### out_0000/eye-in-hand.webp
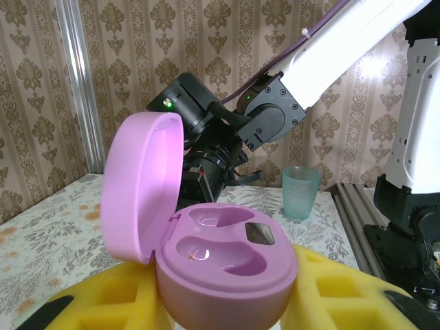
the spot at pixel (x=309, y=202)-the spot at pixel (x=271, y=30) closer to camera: The spot at pixel (x=309, y=202).
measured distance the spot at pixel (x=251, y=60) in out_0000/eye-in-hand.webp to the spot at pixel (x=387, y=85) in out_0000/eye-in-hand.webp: 33.0 cm.
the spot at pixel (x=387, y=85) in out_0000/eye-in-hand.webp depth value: 62.9 cm.
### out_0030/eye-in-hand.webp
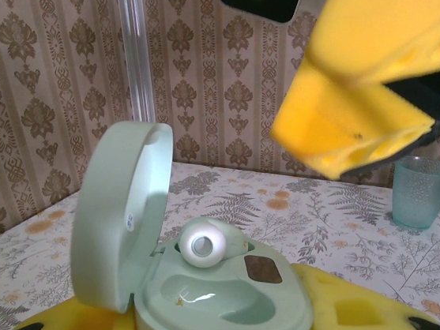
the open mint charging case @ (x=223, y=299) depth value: 6.9 cm.
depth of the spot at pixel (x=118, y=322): 6.1 cm.
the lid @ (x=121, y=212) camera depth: 4.9 cm.
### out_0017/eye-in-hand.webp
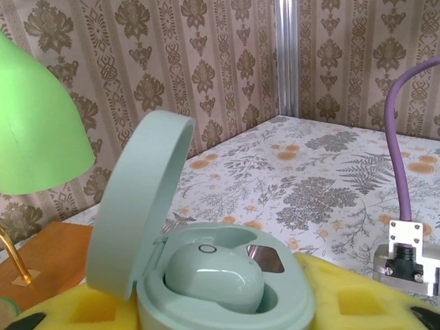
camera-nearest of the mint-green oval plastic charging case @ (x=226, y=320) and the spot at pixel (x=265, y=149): The mint-green oval plastic charging case @ (x=226, y=320).
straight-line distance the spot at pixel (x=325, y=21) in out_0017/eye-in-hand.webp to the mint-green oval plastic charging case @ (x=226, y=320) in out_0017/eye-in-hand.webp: 82.4 cm.
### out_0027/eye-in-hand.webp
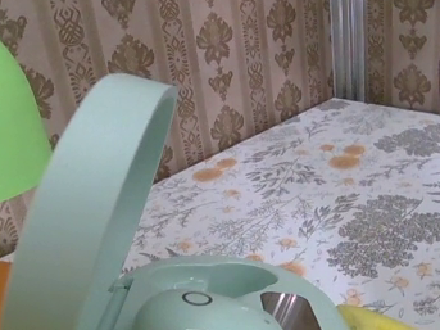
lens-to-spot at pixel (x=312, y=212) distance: 55.5 cm.
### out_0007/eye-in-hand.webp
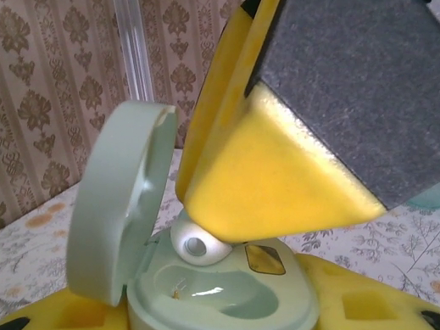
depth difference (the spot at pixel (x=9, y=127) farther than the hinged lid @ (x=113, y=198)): 49.2 cm.
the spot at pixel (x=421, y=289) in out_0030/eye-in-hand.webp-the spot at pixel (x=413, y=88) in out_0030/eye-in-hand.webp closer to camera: The spot at pixel (x=413, y=88) in out_0030/eye-in-hand.webp.
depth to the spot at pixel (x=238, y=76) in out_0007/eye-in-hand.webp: 7.1 cm.
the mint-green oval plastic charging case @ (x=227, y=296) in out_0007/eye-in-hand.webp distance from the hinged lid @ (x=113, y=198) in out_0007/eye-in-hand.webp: 3.6 cm.
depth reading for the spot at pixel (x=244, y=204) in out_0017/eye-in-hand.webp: 49.7 cm.
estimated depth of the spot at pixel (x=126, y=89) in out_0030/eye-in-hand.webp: 77.0 cm.
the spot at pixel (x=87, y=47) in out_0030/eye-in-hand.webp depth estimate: 64.1 cm.
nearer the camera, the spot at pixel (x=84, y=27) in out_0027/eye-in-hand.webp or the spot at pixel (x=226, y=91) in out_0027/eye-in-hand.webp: The spot at pixel (x=84, y=27) in out_0027/eye-in-hand.webp.
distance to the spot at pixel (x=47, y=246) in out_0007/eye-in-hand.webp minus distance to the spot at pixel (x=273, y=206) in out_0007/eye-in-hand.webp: 40.8 cm.
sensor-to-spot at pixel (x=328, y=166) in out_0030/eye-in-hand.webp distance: 9.8 cm.
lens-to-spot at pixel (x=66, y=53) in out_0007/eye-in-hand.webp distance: 63.2 cm.
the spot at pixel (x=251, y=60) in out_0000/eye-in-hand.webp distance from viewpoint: 66.7 cm.
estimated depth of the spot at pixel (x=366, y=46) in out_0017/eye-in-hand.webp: 69.6 cm.
